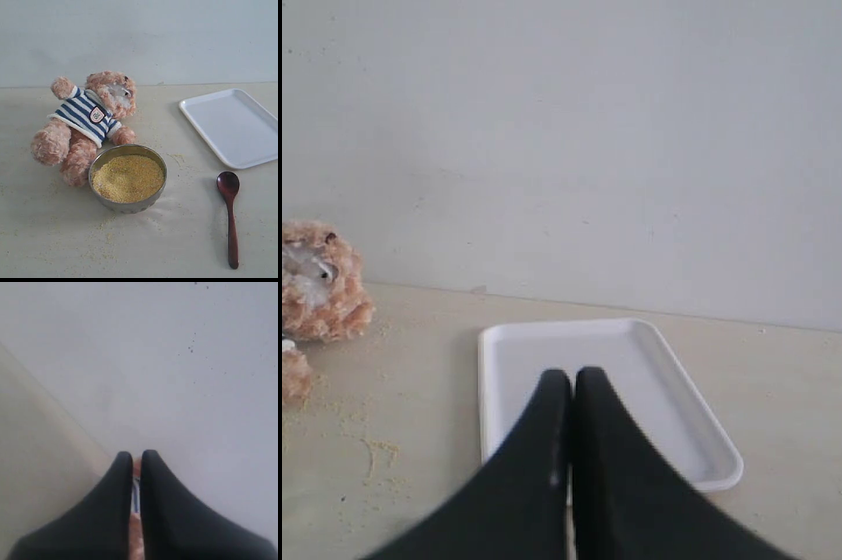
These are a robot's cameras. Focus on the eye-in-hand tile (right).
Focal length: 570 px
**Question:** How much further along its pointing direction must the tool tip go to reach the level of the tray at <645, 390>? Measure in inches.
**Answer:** 14.4

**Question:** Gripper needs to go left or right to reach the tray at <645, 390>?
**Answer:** right

